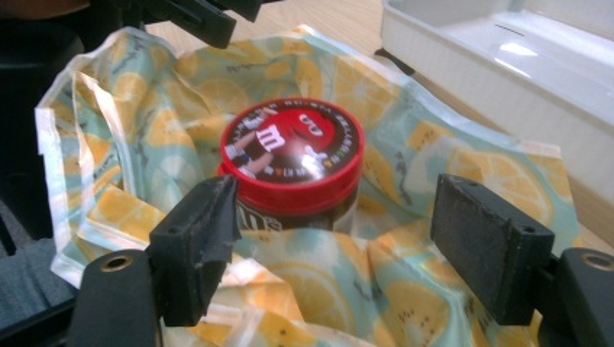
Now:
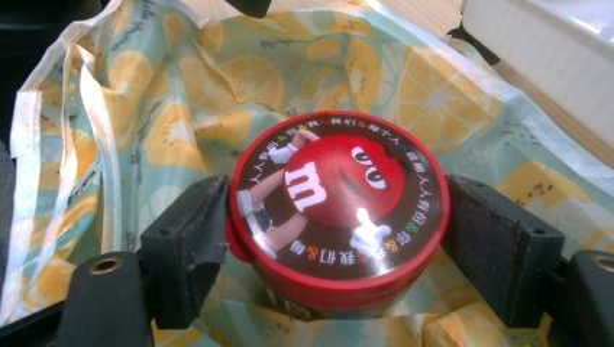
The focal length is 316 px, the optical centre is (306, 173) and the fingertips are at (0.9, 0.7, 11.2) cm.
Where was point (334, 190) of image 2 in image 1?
[289, 138]
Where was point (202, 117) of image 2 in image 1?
[187, 120]
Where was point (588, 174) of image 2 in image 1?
[454, 122]
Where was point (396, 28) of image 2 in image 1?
[326, 44]
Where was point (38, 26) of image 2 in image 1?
[34, 65]
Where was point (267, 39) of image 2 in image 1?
[232, 65]
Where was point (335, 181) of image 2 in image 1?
[289, 133]
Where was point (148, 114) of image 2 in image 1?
[145, 119]
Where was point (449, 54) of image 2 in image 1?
[364, 59]
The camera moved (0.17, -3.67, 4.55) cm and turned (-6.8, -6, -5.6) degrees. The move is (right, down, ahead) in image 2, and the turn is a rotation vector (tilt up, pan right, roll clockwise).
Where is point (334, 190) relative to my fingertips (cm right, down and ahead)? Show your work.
In image 1: (289, 138)
Lens distortion: small
With the camera's turn undone = (289, 138) rotated by (6.8, 6, 5.6) degrees = (328, 99)
Parallax in y = 99 − 190 = -91 px
Pixels from centre = 99 − 173 = -74 px
Depth = (focal length × move down − pixels from centre × move ahead) ÷ parallax = (316 × (-3.67) − (-74) × 4.55) ÷ (-91) = (-1159.72 − (-336.7)) ÷ (-91) = -823.02 ÷ (-91) = 9.0 cm
Right of the camera = (x − centre x) × depth ÷ focal length = (334 − 306) × 9.0 ÷ 316 = 0.8 cm
Down from the camera = (y − centre y) × depth ÷ focal length = (190 − 173) × 9.0 ÷ 316 = 0.5 cm
From the fingertips = (right, down, depth) − fingertips = (0.8, 0.5, 9.0) − (0.9, 0.7, 11.2) = (-0.1, -0.2, -2.2) cm
Would the fingertips close on that exact spot? yes
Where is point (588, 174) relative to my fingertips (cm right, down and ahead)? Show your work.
In image 1: (454, 122)
Lens distortion: small
With the camera's turn undone = (454, 122) rotated by (6.8, 6, 5.6) degrees = (508, 96)
Parallax in x = 508 − 588 = -80 px
Pixels from centre = 508 − 306 = 202 px
Depth = (focal length × move right − pixels from centre × move ahead) ÷ parallax = (316 × 0.17 − 202 × 4.55) ÷ (-80) = (53.72 − 919.1) ÷ (-80) = -865.38 ÷ (-80) = 10.8 cm
Right of the camera ≈ 9.8 cm
Down from the camera ≈ 0.0 cm
From the fingertips = (right, down, depth) − fingertips = (9.8, 0.0, 10.8) − (0.9, 0.7, 11.2) = (8.9, -0.7, -0.4) cm
Would the fingertips close on that exact spot? no
